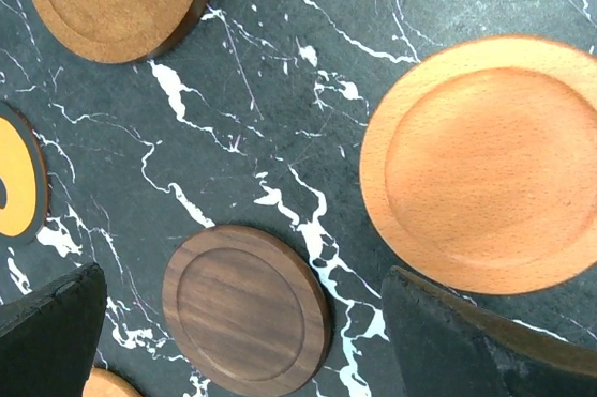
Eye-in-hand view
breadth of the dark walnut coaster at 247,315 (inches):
3
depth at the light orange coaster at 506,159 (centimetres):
16
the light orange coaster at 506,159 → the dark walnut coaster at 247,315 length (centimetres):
13
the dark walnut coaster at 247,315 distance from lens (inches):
9
